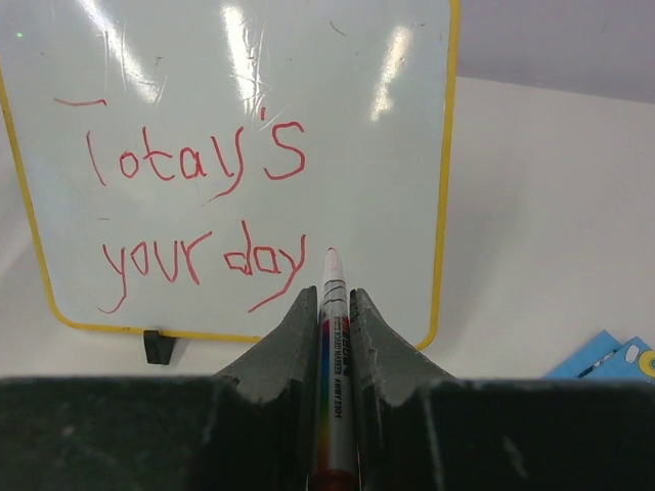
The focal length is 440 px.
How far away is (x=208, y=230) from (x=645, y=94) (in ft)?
1.989

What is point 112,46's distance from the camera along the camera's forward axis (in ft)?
1.076

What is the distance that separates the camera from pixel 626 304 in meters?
0.408

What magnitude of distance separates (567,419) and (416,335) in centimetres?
34.6

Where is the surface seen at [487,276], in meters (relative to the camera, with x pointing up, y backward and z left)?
(-0.031, -0.436, -0.160)

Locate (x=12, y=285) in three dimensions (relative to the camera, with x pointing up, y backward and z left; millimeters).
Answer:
(-43, -473, 332)

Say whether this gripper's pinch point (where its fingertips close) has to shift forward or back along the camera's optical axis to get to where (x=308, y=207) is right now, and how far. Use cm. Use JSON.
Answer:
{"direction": "forward", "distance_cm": 19.5}

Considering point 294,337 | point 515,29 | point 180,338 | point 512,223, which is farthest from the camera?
point 515,29

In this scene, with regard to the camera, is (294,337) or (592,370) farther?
(592,370)

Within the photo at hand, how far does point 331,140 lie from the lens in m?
0.326

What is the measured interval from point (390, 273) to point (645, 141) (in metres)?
0.414

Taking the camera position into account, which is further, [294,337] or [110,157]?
[110,157]

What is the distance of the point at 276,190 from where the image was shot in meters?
0.344

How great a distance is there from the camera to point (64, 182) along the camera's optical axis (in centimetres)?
36.8

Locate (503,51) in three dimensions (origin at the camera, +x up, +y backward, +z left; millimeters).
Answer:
(270, -605, -244)

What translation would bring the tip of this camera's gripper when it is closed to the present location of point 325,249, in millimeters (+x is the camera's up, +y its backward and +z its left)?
(14, -204, 4)

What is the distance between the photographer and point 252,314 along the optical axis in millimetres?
381

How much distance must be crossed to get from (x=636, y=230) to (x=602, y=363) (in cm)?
17.2

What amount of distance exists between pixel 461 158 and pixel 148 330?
1.296 ft

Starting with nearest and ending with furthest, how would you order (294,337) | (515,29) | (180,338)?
(294,337), (180,338), (515,29)

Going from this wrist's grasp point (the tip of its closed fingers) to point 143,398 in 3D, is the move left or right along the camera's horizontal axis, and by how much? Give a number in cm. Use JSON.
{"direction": "left", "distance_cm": 1.7}

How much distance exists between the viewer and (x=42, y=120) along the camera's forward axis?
1.162ft

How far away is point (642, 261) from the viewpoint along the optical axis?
0.433 m

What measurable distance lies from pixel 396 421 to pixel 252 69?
315 mm

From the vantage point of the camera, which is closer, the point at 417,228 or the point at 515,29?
the point at 417,228

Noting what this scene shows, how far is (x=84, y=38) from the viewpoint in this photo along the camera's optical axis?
329 millimetres

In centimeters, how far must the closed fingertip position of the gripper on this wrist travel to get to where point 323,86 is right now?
21.0
